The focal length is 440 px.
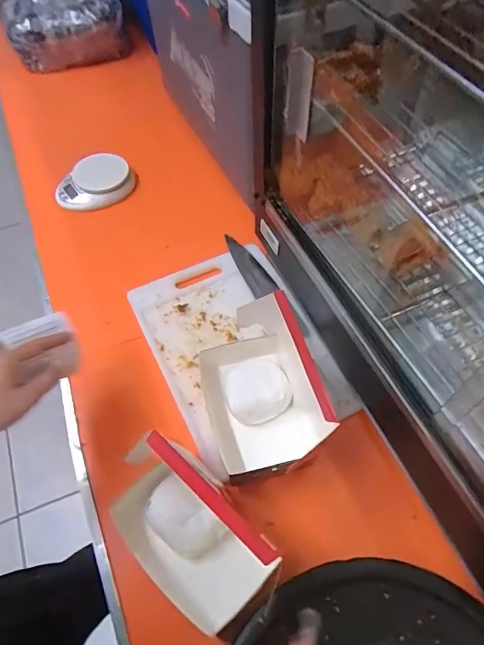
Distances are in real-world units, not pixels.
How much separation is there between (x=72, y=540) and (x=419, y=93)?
1.399 metres

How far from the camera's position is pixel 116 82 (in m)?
1.169

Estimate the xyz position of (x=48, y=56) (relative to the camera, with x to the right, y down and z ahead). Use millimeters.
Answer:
(-457, -629, 1029)

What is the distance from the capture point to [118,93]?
1.216 metres

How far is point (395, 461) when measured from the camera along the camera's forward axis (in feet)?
1.966

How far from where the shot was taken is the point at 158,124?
1.303m

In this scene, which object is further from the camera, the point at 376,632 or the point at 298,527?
the point at 298,527

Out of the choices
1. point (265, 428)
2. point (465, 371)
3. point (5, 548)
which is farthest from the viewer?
point (5, 548)

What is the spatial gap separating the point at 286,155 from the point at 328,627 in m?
0.566

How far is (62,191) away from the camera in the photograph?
2.724ft

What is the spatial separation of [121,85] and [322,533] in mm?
1186

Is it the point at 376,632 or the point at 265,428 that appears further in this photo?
the point at 265,428

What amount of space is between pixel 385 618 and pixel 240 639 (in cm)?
15.4

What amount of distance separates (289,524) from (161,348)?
307mm

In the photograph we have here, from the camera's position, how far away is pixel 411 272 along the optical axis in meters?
0.591

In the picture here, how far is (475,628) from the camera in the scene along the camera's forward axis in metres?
0.449

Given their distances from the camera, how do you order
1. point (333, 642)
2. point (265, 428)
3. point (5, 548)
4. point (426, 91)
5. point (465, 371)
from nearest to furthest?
point (333, 642)
point (465, 371)
point (265, 428)
point (426, 91)
point (5, 548)

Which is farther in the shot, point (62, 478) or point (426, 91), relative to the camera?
point (62, 478)

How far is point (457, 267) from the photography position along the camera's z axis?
585 mm

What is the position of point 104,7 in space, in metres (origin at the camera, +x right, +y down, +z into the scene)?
(-0.332, -0.761, 1.052)

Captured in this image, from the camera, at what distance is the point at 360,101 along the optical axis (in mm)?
674

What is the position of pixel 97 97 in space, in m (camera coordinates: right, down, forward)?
(-0.418, -0.649, 1.260)

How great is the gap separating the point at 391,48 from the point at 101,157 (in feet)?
1.803
